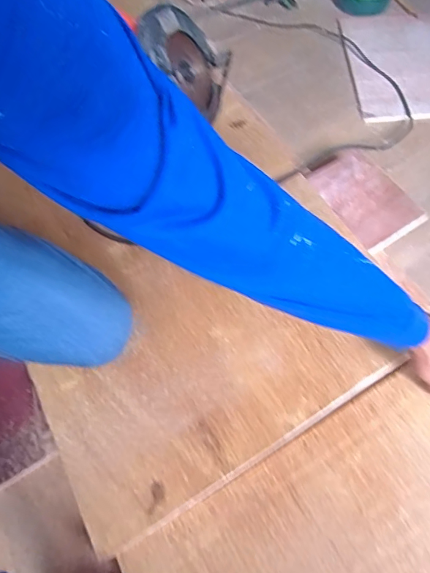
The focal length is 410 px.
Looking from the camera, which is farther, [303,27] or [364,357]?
[303,27]

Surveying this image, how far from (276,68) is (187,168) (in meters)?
0.974

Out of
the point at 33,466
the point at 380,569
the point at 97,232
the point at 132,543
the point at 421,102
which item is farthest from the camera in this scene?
the point at 421,102

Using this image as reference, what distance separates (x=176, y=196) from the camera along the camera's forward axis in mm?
255

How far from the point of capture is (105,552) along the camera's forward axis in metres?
0.539

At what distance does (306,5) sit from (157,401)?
3.618 feet

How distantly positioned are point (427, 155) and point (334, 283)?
2.223 feet

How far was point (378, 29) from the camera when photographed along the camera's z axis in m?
1.038

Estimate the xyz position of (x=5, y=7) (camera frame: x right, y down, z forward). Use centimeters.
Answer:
(-7.4, -10.6, 17.9)

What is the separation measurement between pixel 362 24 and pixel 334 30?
0.300 ft

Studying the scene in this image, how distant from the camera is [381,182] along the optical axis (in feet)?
2.436

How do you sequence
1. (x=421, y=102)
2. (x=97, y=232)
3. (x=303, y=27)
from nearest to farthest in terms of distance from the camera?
(x=97, y=232) → (x=421, y=102) → (x=303, y=27)

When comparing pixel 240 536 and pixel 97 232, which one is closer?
pixel 240 536

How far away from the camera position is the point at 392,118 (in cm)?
89.4

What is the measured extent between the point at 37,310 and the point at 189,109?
14.16 inches

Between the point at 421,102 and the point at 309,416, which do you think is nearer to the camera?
the point at 309,416

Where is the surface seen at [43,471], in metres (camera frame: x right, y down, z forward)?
(-0.220, 0.255, 0.629)

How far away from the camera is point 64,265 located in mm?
574

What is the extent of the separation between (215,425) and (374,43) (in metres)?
1.027

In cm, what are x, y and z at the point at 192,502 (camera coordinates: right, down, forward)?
(-1.9, 28.0, 54.8)

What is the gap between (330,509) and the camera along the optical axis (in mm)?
513

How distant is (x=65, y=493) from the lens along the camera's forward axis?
609 millimetres

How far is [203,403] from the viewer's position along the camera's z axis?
59.5 cm
